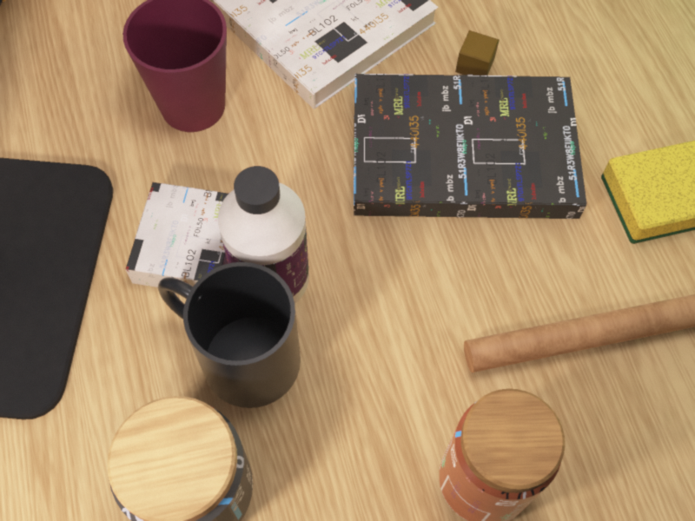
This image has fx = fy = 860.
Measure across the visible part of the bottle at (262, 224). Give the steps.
True size ≈ 7.3 cm
Edge pixels: (223, 201), (307, 251)
Apparent size = √((307 − 223)² + (251 − 201)²) = 98 px
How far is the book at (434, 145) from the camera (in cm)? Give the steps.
True size ≈ 18.9 cm
Edge pixels: (353, 144), (578, 147)
Apparent size = √((578 − 353)² + (147 − 144)²) = 225 px
Depth = focal length × true size / apparent size = 860 × 18.9 / 225 = 72.2 cm
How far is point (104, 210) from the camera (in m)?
0.708
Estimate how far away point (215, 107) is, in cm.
73.6
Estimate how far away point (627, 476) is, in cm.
62.5
